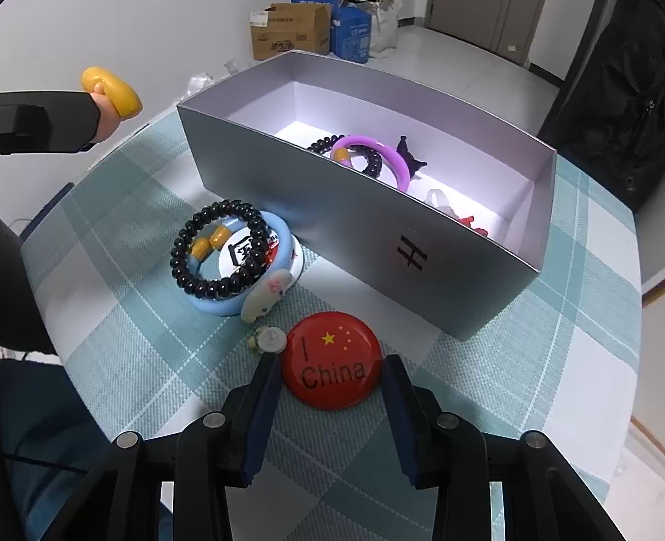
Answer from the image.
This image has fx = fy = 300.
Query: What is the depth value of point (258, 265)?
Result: 13 cm
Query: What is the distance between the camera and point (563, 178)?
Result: 20 cm
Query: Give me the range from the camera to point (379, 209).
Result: 10 cm
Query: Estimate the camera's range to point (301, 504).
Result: 9 cm
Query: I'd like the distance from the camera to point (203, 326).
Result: 13 cm
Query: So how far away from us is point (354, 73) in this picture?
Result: 16 cm
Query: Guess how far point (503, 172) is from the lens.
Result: 15 cm
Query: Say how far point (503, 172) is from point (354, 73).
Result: 11 cm
